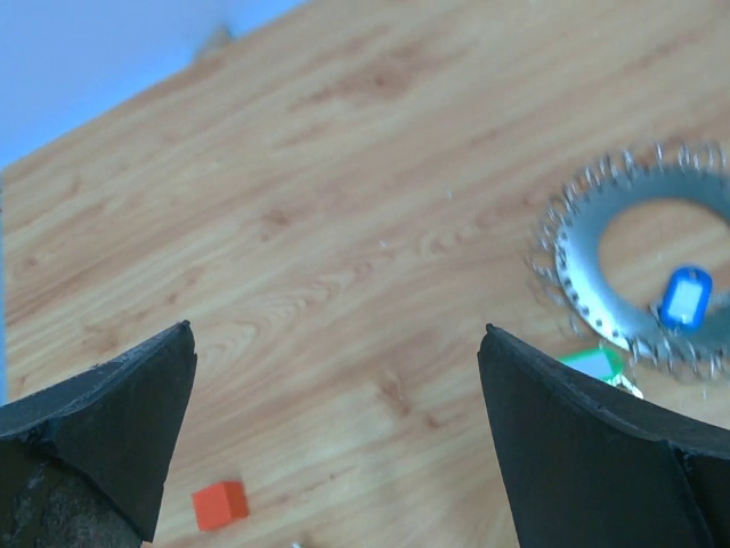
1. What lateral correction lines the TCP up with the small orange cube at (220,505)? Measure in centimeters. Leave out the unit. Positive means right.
-7.8
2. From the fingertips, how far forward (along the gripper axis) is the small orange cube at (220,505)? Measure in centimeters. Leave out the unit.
0.7
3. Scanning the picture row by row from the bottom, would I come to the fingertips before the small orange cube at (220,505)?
no
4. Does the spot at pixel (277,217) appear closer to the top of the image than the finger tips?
yes
